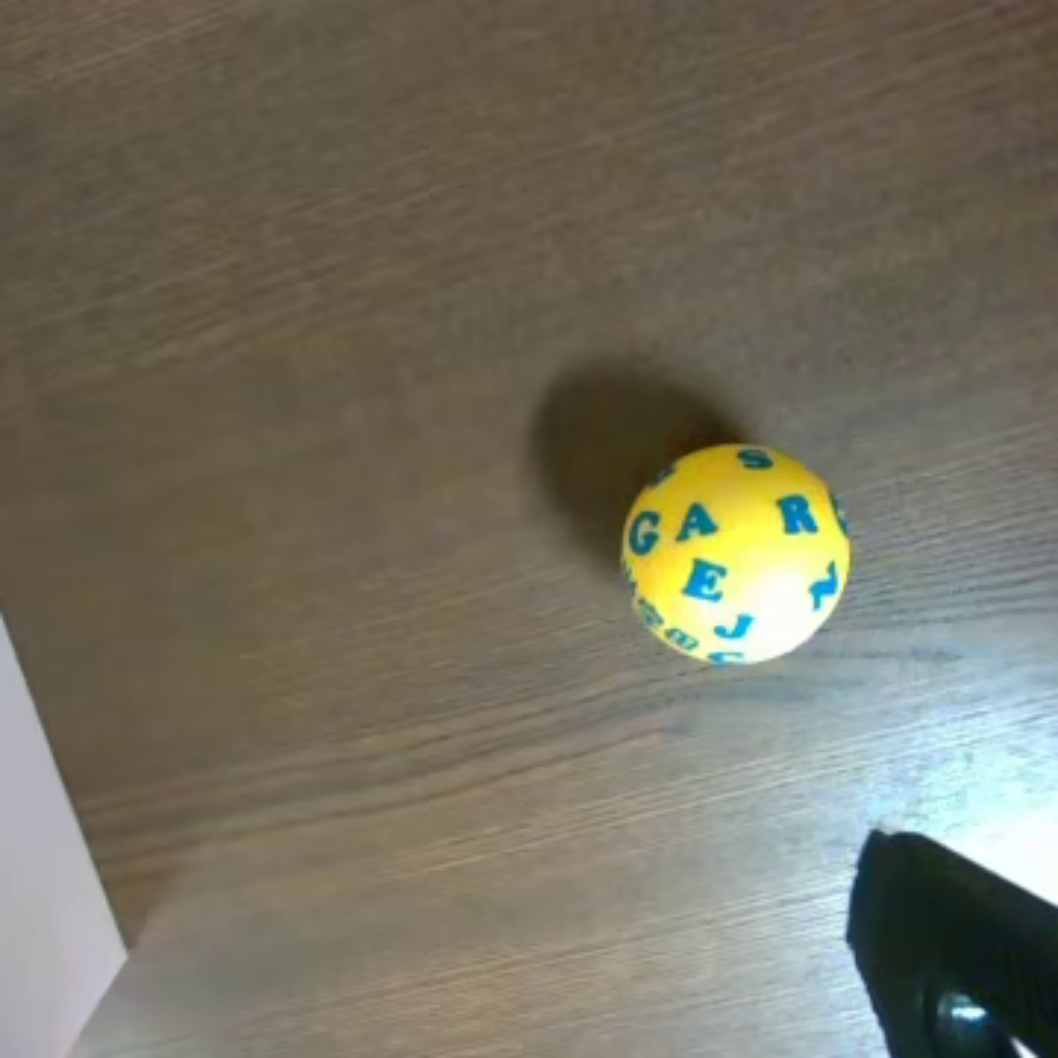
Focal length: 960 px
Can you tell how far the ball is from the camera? ~26.1cm
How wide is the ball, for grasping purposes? ~6.2cm
